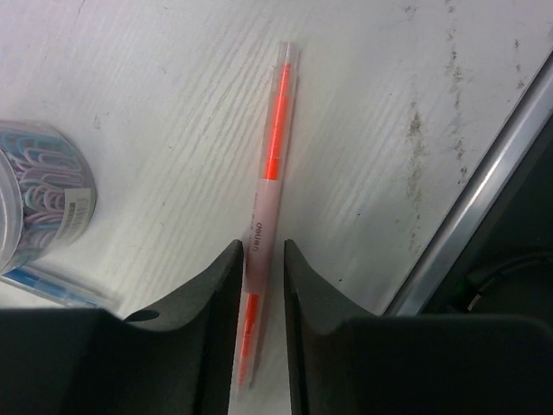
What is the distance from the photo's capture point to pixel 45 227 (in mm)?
125

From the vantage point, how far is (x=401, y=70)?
0.459 ft

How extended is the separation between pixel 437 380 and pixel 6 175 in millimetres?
127

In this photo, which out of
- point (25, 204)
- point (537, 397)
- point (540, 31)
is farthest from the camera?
point (540, 31)

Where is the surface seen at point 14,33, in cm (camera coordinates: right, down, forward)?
(-11.0, -7.3, 14.7)

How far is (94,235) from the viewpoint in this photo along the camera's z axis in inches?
6.16

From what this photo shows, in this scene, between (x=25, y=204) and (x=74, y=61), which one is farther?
(x=74, y=61)

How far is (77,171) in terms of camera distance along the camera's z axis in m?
0.14

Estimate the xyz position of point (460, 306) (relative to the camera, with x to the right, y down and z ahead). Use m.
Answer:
(0.072, 0.039, 0.137)

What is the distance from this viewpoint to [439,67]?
0.456 feet

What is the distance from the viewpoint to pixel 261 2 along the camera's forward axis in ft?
0.46

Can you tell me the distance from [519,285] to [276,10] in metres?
0.14

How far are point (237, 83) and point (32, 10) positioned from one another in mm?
90

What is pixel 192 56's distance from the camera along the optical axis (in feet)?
0.47

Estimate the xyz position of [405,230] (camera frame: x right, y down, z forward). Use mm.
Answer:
(54, 10, 148)

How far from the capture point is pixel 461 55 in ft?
0.45

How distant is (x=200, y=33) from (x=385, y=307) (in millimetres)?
139

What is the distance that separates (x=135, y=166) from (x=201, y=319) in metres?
0.10

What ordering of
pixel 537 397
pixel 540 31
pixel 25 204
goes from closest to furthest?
pixel 537 397 → pixel 25 204 → pixel 540 31

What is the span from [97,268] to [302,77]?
0.403 ft

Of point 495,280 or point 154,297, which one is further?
point 154,297

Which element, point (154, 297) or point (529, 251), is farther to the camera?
point (154, 297)

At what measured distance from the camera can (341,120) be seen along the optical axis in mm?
144
